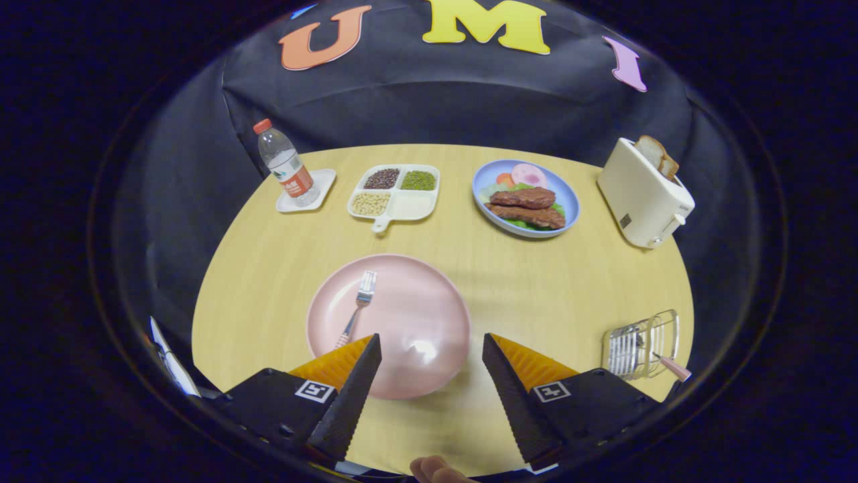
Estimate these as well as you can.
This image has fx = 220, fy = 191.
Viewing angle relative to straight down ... 33 deg
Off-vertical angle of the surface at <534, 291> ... 90 deg
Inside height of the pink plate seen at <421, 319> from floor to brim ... 2 centimetres
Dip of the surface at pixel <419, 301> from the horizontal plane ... 3 deg
